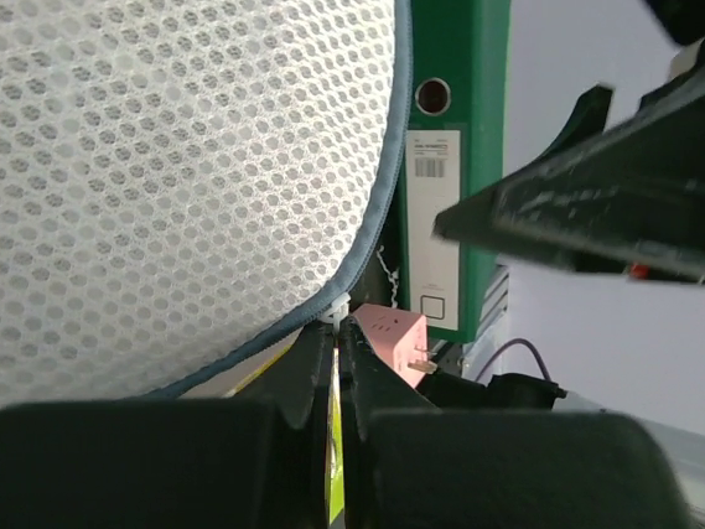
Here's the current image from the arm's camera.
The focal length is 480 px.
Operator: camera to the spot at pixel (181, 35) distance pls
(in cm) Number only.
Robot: 10.8
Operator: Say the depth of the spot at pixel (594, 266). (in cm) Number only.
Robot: 15.5
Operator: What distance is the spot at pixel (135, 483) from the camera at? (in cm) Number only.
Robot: 3.2
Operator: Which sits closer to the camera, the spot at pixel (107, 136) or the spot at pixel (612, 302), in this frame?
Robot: spot at pixel (107, 136)
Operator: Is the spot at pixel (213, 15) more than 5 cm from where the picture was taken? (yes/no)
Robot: Yes.
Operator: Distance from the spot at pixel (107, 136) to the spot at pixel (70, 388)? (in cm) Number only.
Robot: 5.5
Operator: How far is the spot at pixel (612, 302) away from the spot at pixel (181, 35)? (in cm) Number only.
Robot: 77.7
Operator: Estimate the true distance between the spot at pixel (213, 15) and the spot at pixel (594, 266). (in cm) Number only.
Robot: 13.2
